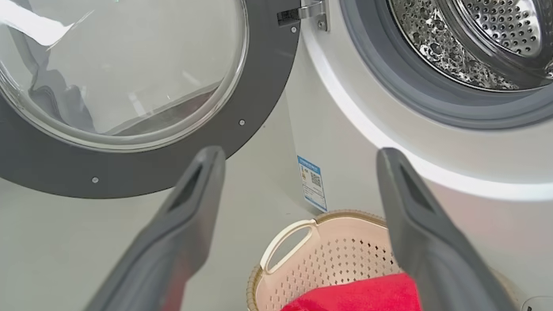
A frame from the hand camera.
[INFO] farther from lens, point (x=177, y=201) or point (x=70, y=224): point (x=70, y=224)
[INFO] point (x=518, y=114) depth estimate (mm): 376
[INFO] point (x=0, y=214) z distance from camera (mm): 926
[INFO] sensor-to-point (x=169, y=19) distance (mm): 430
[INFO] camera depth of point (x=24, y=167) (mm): 429
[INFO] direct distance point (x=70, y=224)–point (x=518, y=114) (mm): 860
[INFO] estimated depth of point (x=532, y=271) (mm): 423
